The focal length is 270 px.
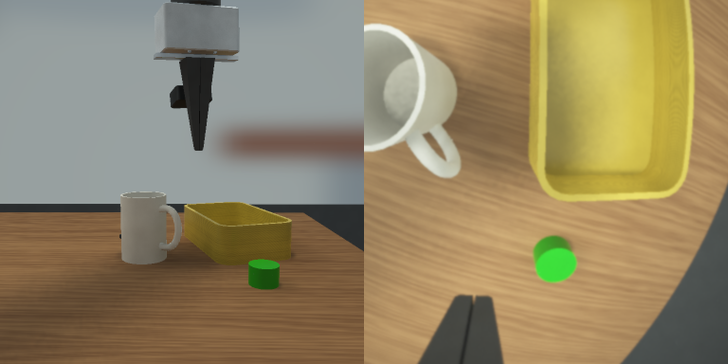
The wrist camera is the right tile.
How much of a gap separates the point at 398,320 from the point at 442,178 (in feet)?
0.636

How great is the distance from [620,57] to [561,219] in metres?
0.158

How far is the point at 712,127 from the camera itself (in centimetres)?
25.6

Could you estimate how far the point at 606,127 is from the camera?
23.2cm

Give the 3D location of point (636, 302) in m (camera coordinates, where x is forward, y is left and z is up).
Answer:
(0.303, -0.116, -0.151)

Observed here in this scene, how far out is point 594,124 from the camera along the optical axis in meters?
0.230

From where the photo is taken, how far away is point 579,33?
0.206 m

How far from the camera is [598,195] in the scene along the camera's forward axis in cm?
18.9

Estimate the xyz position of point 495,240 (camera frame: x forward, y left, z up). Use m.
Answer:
(0.248, 0.047, -0.056)

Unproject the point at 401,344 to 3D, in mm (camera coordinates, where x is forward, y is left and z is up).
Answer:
(272, 179, -218)

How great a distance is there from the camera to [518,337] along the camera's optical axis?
290 millimetres

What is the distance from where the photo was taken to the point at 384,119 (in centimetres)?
18.4

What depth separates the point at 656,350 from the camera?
1.406 meters

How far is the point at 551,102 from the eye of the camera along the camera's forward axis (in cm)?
21.8
